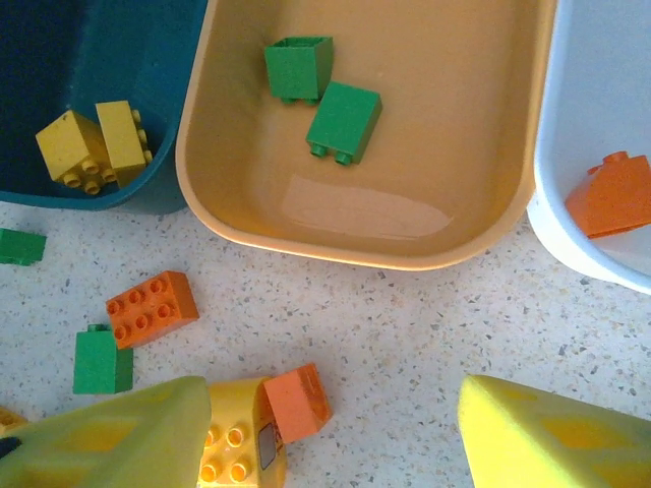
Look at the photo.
- Can you tell how far pixel column 52, row 151 is from the camera?
- 25.6 centimeters
- ok so the teal tray at column 51, row 41 and the orange tray at column 427, row 122, which one is further away from the camera in this shot
- the teal tray
- the depth at pixel column 592, row 65?
- 20.7 centimeters
- Who is nearer to the camera, pixel column 136, row 207 or pixel column 586, row 259?
- pixel column 586, row 259
- what is distance of pixel column 341, row 204 to the camera
- 23.4 centimeters
- What's the depth to pixel column 598, row 46?
- 20.7 centimeters
- How far into the scene is pixel column 521, row 19, counting from the camera?
- 20.0 centimeters
